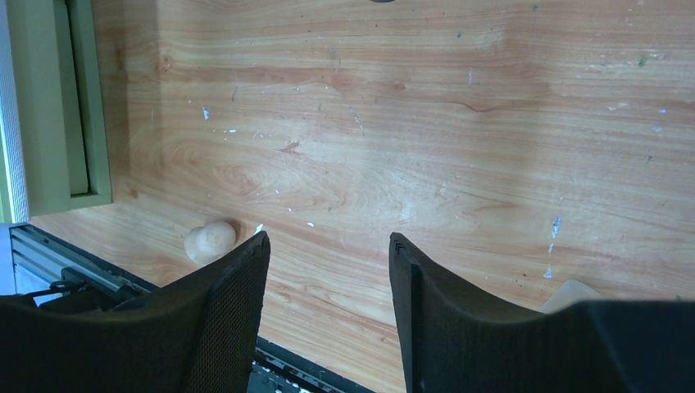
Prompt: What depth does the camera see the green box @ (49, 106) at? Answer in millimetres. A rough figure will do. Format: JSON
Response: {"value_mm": 344}

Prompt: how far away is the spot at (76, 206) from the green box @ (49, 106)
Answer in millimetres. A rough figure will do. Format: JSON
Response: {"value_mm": 147}

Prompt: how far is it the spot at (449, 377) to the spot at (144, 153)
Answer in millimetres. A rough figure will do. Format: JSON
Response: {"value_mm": 455}

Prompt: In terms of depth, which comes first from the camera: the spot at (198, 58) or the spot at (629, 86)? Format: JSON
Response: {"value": "spot at (629, 86)"}

